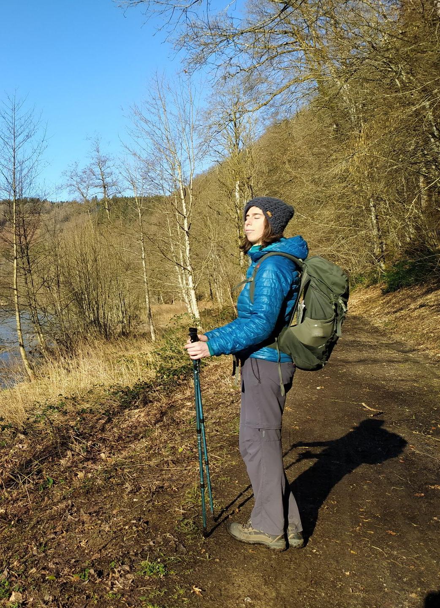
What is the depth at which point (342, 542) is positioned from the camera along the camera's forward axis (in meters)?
2.75

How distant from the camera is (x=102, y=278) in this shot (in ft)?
68.4

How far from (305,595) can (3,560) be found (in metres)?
2.03

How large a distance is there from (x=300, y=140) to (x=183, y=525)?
17.3 meters

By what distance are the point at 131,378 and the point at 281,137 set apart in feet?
47.7

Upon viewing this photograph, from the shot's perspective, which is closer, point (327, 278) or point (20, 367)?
point (327, 278)

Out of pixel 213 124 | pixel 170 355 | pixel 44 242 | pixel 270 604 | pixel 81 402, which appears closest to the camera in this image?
pixel 270 604

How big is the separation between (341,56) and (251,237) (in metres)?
7.40

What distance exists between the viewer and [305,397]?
5984 mm

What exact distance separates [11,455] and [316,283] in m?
3.70

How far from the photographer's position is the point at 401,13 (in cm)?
887

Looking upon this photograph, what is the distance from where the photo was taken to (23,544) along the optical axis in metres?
2.91

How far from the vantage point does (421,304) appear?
37.1ft

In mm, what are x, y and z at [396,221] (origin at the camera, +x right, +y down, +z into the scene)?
(5430, -2524, 12266)

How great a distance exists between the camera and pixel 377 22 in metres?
8.07

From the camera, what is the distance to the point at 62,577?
2539mm

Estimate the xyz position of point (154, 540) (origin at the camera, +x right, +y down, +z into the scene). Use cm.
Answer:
(-47, 169, 284)

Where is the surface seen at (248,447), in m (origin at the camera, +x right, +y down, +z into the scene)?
(0.18, 0.91, 2.55)

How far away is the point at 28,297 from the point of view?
16.8 m

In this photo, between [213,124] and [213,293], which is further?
[213,293]

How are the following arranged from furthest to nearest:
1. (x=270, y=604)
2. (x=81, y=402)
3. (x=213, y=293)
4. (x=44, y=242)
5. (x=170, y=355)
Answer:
(x=213, y=293)
(x=44, y=242)
(x=170, y=355)
(x=81, y=402)
(x=270, y=604)

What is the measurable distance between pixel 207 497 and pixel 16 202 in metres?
15.7

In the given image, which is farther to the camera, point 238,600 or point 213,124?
point 213,124
